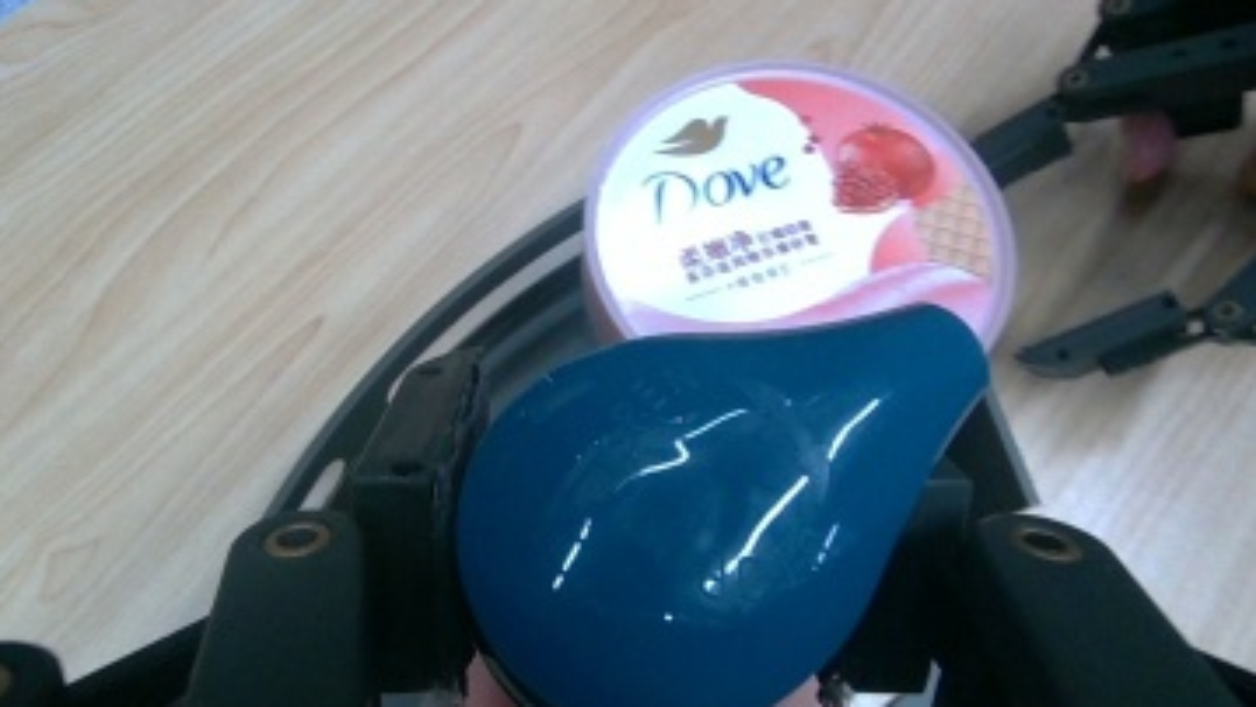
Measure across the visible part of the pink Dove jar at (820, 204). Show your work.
Real size ≈ 9.5 cm
Endpoints: (590, 198), (1006, 209)
Size in the image = √((1006 − 590)² + (209 − 198)²) = 416 px
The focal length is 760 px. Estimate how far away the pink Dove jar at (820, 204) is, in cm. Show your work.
Depth = focal length × real size ÷ size in the image = 760 × 9.5 ÷ 416 = 17.4 cm
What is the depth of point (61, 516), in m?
0.224
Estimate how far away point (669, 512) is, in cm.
7.3
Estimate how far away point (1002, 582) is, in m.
0.067
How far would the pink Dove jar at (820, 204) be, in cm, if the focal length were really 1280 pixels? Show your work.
Depth = focal length × real size ÷ size in the image = 1280 × 9.5 ÷ 416 = 29.2 cm
